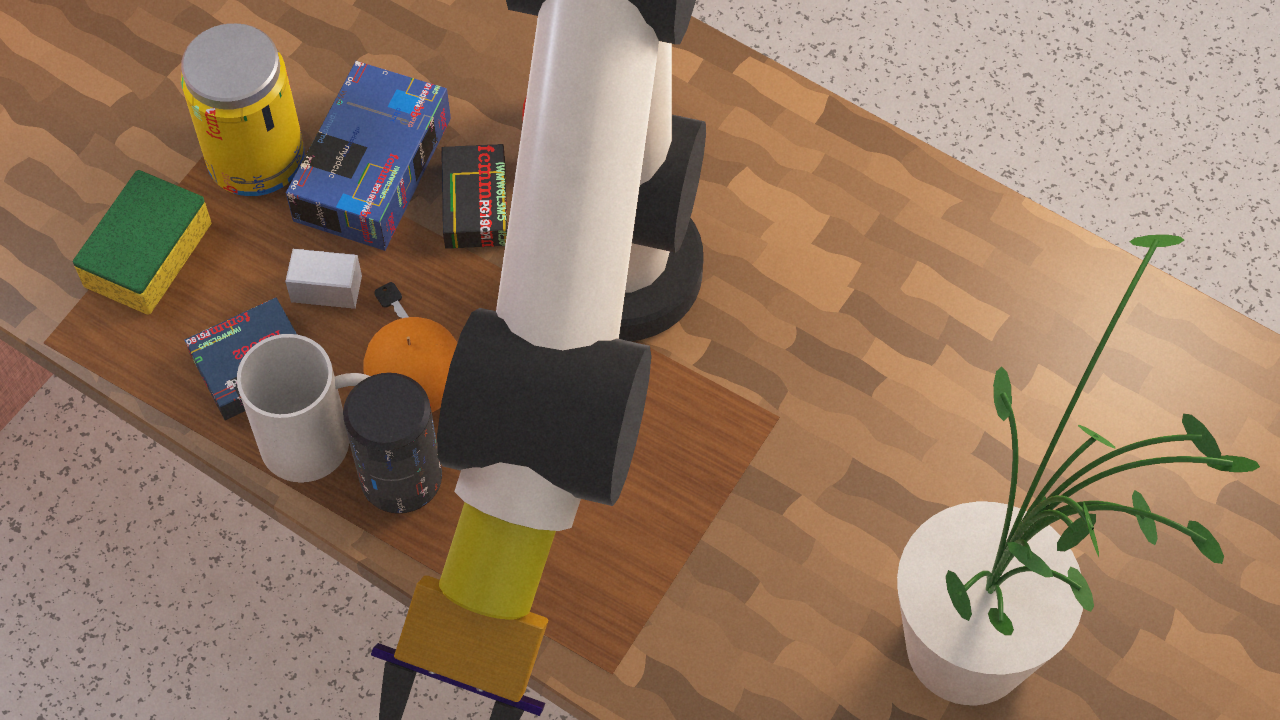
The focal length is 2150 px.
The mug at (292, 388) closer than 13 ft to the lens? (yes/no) Yes.
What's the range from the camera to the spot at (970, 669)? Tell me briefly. Maybe 5.0 ft.
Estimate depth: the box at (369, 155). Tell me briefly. Somewhere near 6.0 ft.
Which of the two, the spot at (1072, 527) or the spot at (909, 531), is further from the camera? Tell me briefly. The spot at (909, 531) is the more distant one.
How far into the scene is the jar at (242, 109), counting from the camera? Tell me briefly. The camera is 5.7 ft from the jar at (242, 109).
